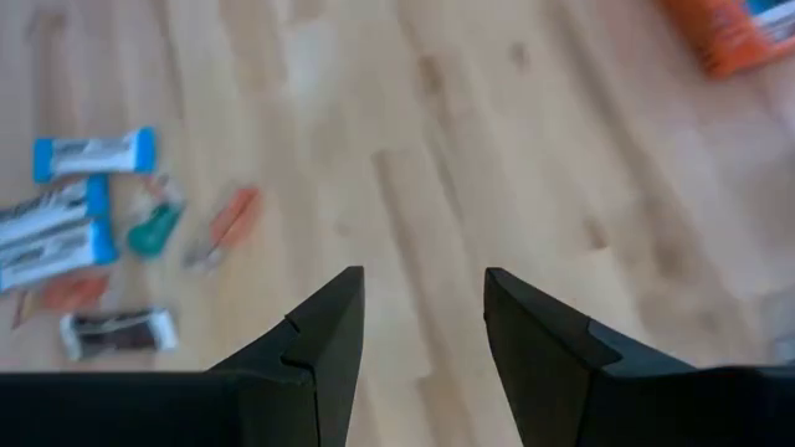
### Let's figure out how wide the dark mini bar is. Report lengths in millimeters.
26

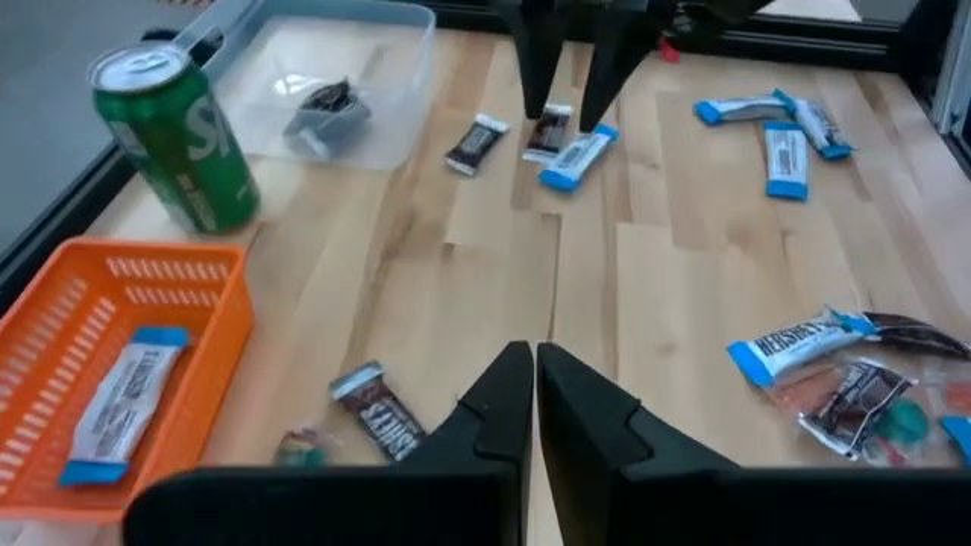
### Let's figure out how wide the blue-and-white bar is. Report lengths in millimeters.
34

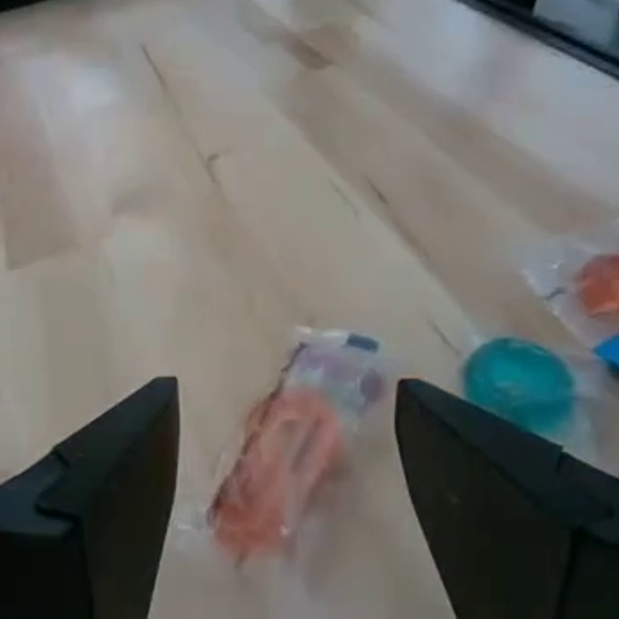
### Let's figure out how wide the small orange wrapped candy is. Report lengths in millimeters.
27

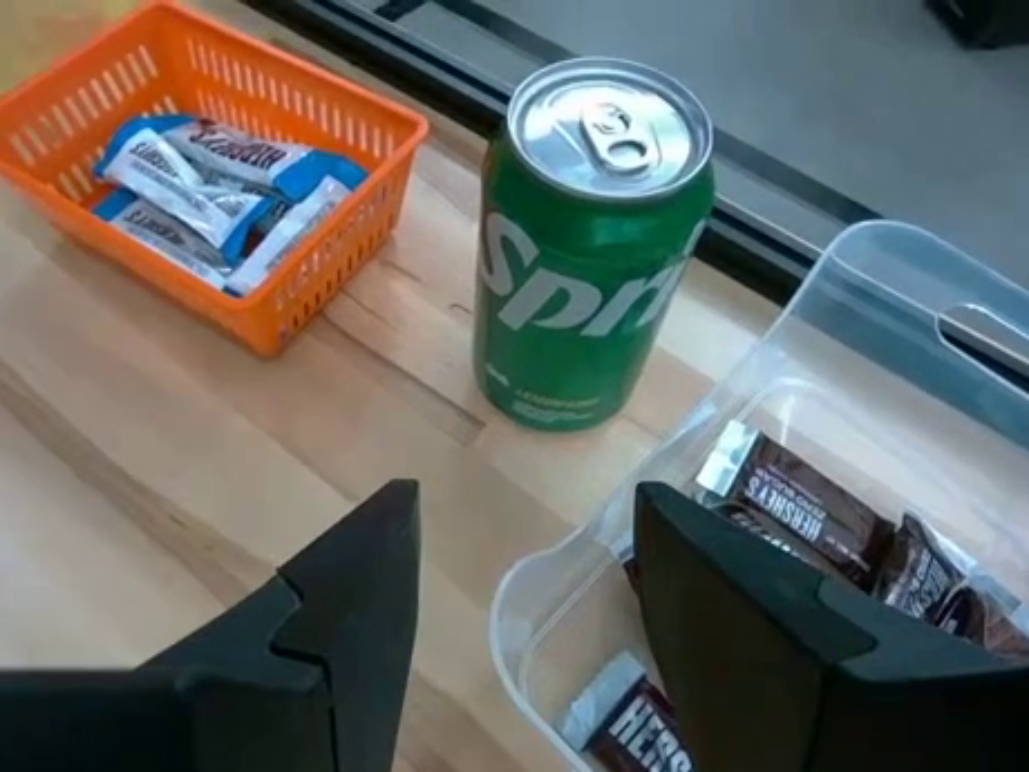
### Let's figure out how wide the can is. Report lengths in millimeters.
60

